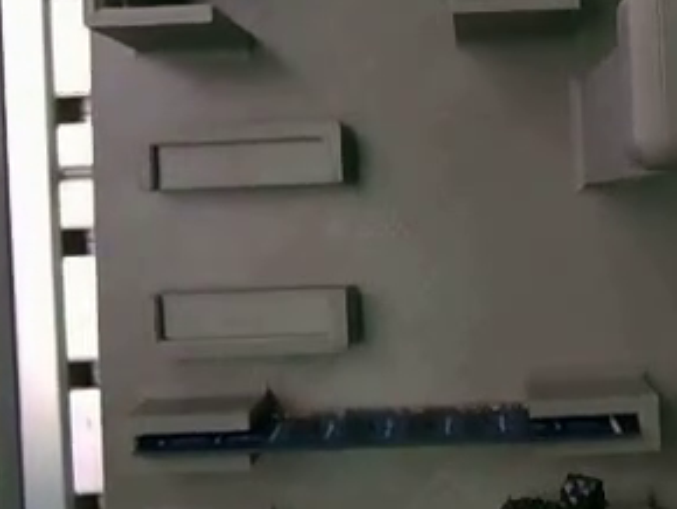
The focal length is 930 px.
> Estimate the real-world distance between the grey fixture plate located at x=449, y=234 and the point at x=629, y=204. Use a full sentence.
The grey fixture plate located at x=449, y=234 and the point at x=629, y=204 sit about 5.4 centimeters from each other.
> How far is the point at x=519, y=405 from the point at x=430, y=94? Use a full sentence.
The distance separating the point at x=519, y=405 and the point at x=430, y=94 is roughly 9.4 centimeters.
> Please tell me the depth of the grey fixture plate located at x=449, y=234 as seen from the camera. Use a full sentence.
Looking through the camera, the grey fixture plate located at x=449, y=234 is about 27.1 centimeters away.
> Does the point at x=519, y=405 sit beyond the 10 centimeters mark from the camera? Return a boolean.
true
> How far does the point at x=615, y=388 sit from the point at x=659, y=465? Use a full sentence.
From the point at x=659, y=465 to the point at x=615, y=388 it is 3.3 centimeters.
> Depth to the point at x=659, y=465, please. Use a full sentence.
Looking through the camera, the point at x=659, y=465 is about 26.7 centimeters away.
